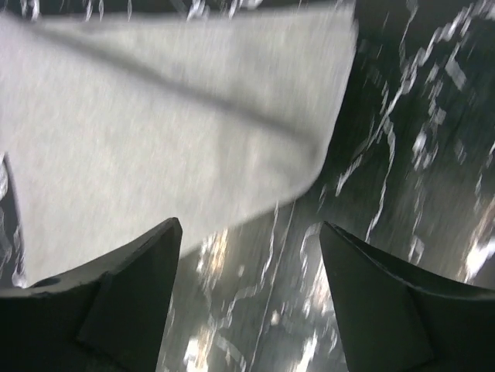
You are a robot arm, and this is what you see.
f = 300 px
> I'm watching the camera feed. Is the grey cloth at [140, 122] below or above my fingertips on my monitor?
above
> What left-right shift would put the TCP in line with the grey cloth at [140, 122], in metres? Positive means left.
+0.089
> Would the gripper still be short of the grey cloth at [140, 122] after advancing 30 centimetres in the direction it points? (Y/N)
N
